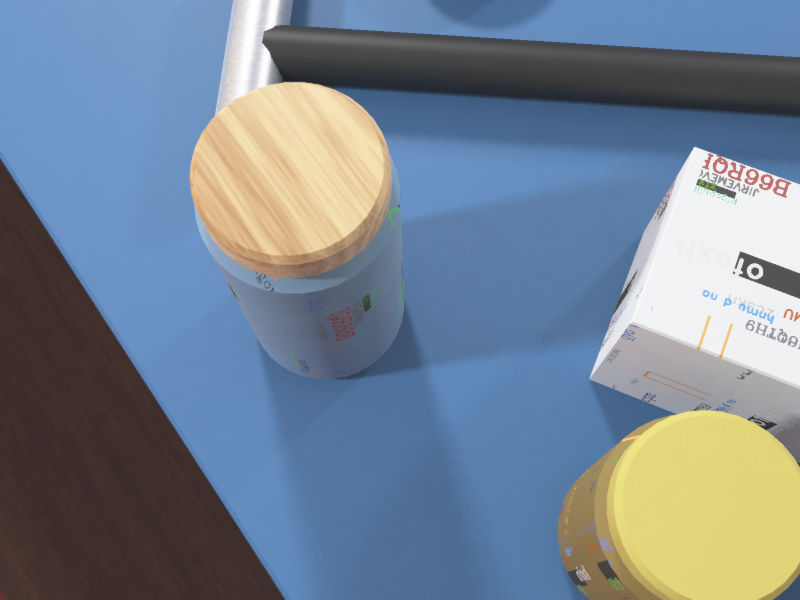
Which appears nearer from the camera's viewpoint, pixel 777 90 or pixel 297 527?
pixel 297 527

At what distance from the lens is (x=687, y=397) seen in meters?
0.368

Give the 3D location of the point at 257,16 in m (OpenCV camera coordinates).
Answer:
(-0.062, -0.124, 0.424)

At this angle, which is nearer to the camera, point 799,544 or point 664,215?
point 799,544

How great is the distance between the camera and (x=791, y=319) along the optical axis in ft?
1.054

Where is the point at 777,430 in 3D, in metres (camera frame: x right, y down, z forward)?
(0.140, 0.049, 0.361)

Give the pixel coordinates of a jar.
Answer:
[685,514]

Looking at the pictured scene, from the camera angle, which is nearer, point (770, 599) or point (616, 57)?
point (770, 599)

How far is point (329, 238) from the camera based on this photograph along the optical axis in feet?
0.900

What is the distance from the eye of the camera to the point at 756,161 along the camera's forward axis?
42.8 cm

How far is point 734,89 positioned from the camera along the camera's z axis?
0.415 metres

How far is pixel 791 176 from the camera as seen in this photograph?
1.397 ft

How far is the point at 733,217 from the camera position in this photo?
333mm

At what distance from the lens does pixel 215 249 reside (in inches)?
11.55

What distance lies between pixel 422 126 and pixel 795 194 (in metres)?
0.167

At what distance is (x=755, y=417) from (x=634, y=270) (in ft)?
0.240

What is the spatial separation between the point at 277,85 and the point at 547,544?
205 mm

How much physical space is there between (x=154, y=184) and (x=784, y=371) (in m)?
0.270
